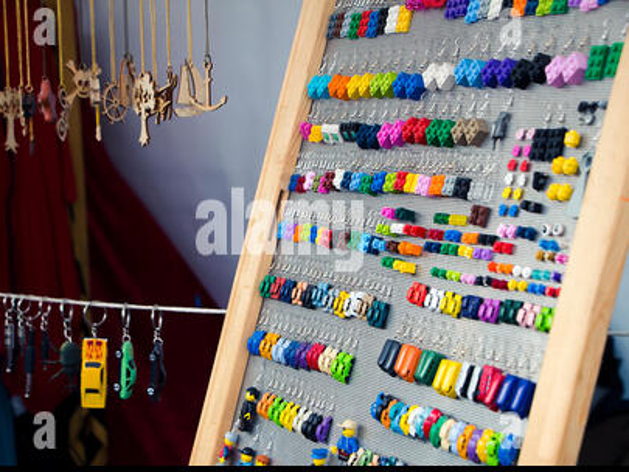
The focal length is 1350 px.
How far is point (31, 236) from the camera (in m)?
1.932
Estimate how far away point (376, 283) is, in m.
1.167
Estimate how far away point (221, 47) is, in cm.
178.8
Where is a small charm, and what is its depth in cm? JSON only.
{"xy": [145, 104], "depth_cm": 143.9}
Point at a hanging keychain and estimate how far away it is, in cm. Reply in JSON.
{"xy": [93, 367], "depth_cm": 134.0}
